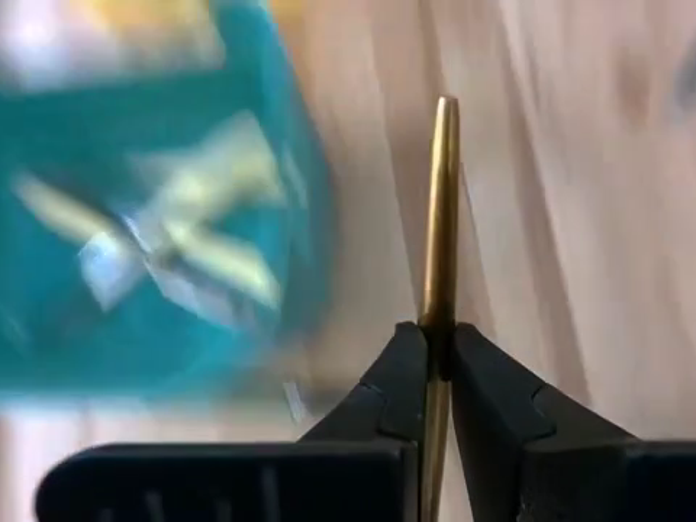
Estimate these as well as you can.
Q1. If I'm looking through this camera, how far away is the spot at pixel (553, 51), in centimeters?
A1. 26.3 cm.

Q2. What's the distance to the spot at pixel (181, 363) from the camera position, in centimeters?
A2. 28.8 cm.

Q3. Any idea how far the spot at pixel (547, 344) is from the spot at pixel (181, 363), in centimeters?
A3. 21.0 cm.

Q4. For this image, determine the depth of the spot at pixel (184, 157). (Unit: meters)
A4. 0.310 m.

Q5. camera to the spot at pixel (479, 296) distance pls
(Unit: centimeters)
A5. 25.5 cm.

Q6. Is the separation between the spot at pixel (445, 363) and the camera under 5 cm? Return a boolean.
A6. False

